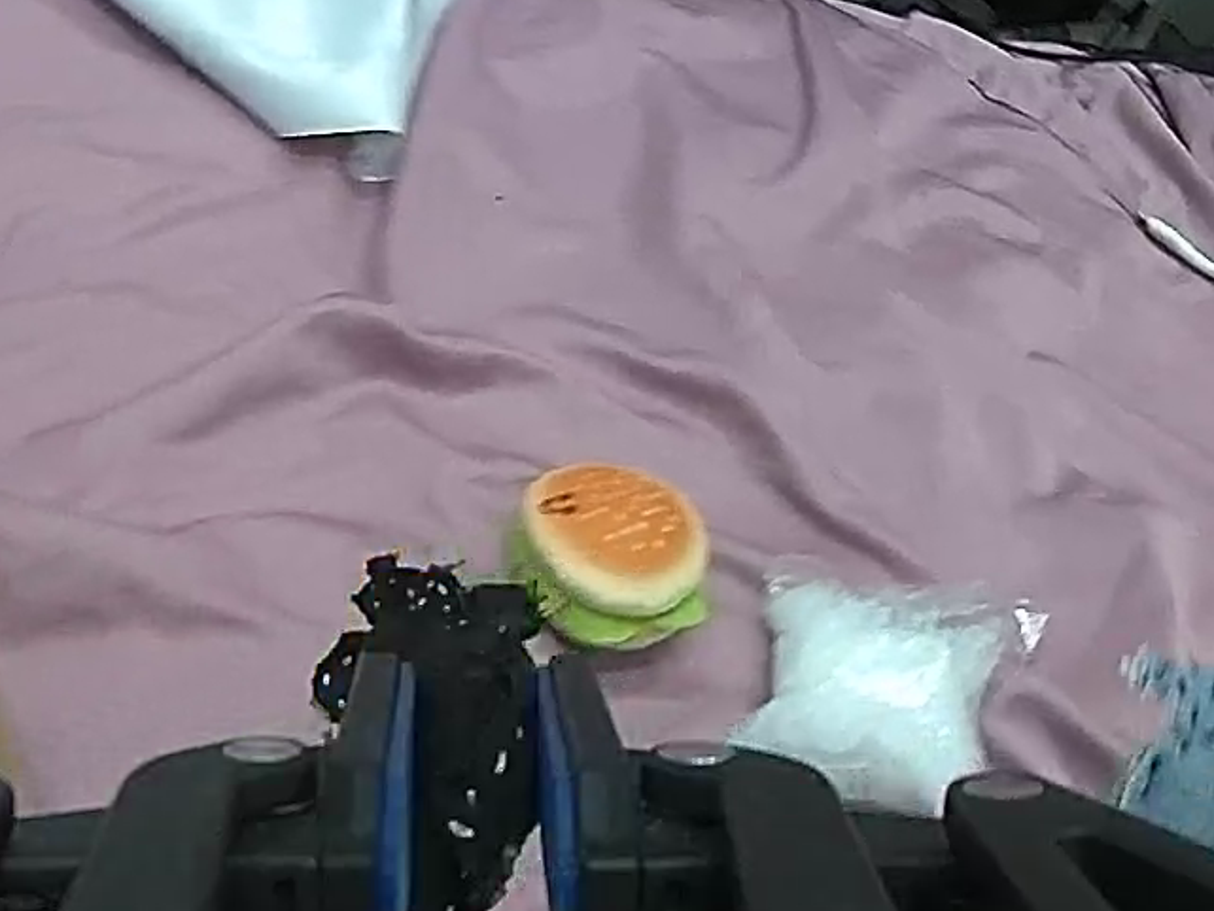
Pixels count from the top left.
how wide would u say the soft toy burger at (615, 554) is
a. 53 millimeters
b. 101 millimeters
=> a.
